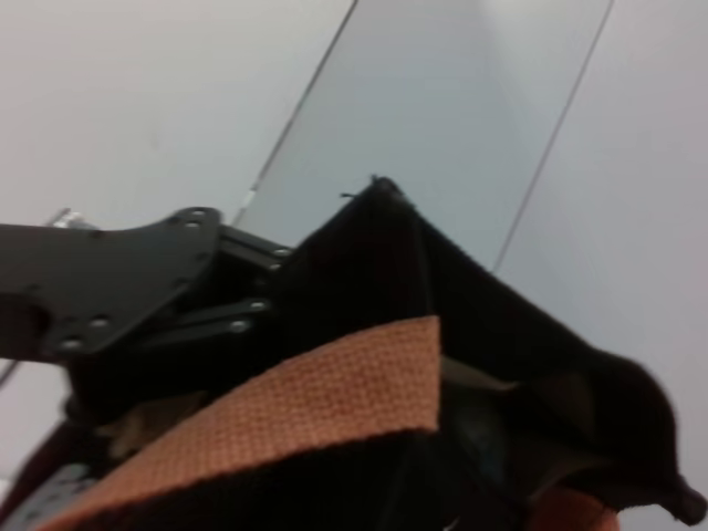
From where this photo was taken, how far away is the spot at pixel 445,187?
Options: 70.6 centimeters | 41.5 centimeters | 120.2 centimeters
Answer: 70.6 centimeters
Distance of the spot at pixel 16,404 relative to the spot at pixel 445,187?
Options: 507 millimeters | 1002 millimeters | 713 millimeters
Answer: 507 millimeters
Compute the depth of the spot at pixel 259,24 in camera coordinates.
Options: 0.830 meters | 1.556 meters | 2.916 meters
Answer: 0.830 meters
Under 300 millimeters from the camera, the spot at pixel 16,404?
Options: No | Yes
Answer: No
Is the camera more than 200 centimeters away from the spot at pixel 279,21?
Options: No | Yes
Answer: No
